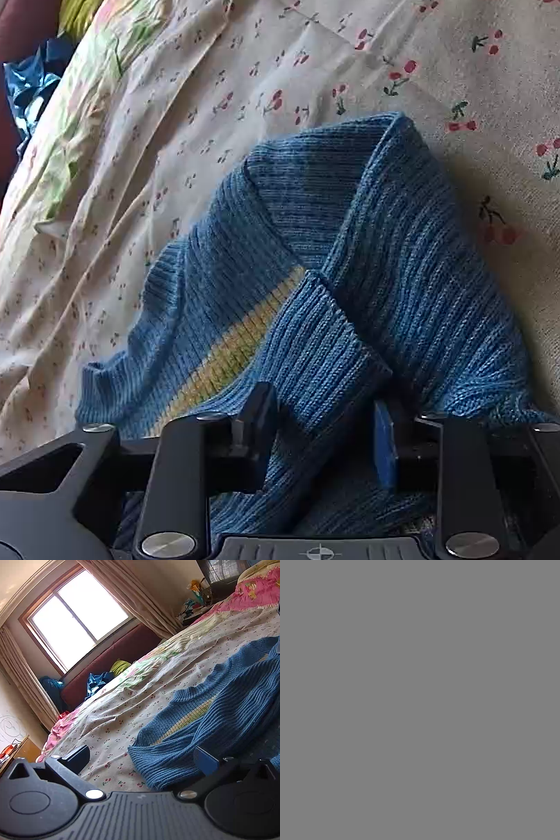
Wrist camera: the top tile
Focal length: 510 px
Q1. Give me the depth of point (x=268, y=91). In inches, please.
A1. 10.8 in

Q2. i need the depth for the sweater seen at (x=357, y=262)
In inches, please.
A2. 6.4 in

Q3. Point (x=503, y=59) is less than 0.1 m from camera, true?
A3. no

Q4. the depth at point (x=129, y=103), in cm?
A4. 45.4 cm

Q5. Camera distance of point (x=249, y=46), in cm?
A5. 33.4 cm

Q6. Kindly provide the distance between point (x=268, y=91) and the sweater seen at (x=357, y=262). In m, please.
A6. 0.153 m

